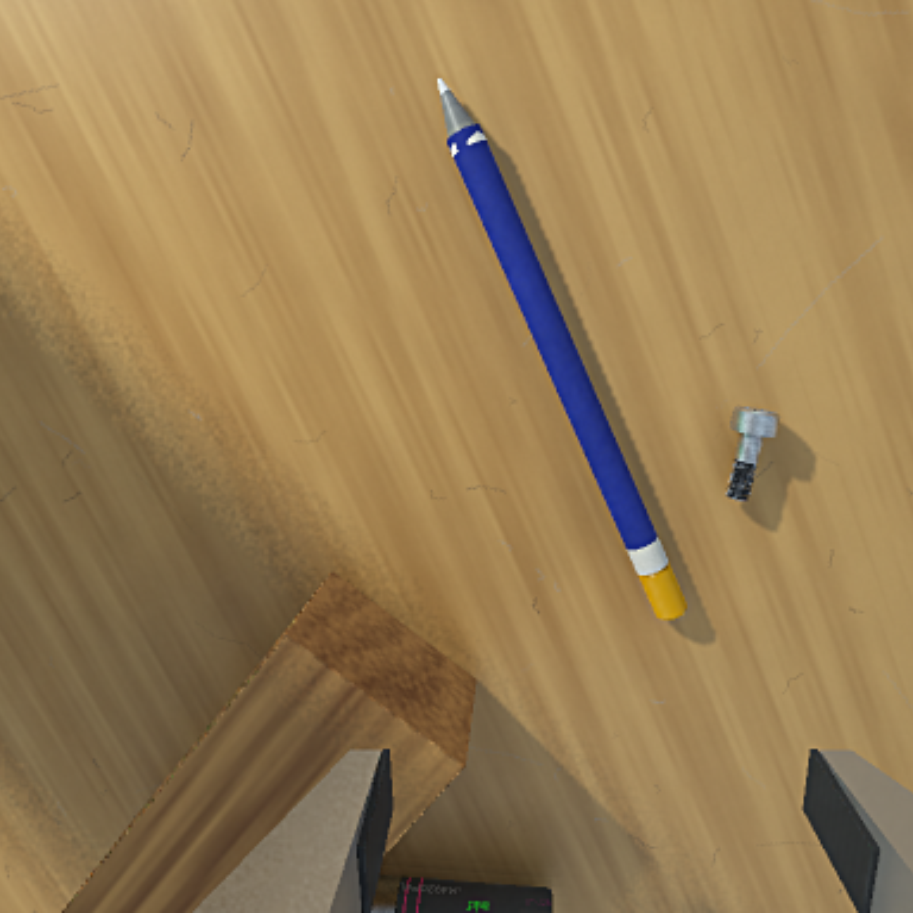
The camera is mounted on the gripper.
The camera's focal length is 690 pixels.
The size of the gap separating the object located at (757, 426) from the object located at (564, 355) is 2.0 cm.
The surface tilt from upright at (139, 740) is 90 deg.
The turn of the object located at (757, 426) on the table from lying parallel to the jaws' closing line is 81 deg.
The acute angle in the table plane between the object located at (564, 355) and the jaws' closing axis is 66 deg.
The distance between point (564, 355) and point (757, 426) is 5.0 cm.
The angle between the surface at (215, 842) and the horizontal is 0 deg.
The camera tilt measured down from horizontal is 77 deg.
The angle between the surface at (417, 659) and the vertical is 0 deg.
